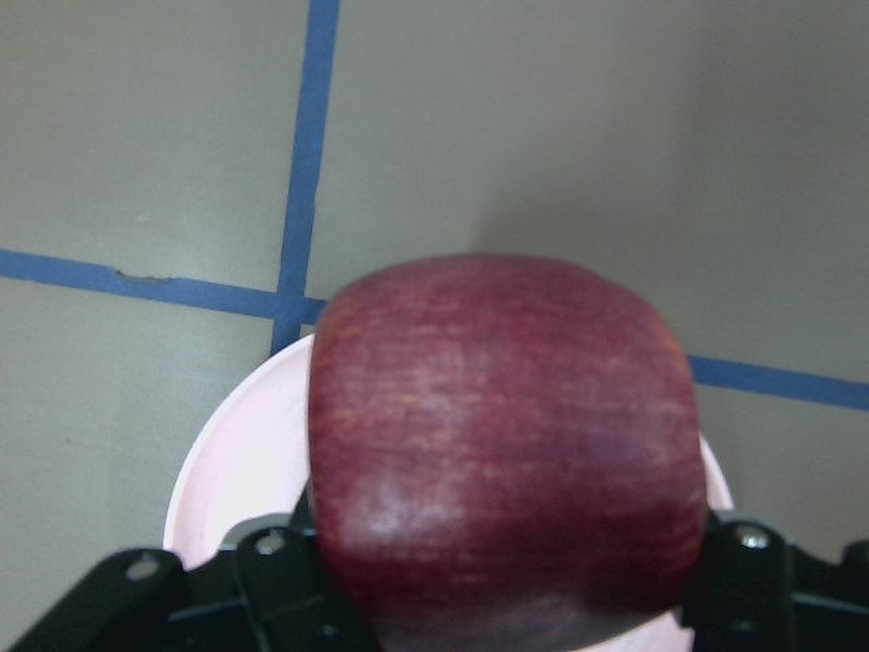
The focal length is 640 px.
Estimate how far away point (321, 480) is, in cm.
10.2
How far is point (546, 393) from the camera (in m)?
0.10
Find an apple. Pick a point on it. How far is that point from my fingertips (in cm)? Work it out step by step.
Where the fingertips would meet: at (491, 478), depth ≈ 15.9 cm
Apple: at (501, 448), depth ≈ 9.6 cm
Ahead = object depth - fingertip depth = 9.6 - 15.9 = -6.3 cm
Right of the fingertips ≈ -0.3 cm
Down from the fingertips ≈ -2.0 cm
Straight-line distance = sqrt(ahead^2 + right^2 + down^2) = sqrt((-6.3)^2 + (-0.3)^2 + (-2.0)^2) = 6.6 cm
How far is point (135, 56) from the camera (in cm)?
21.4
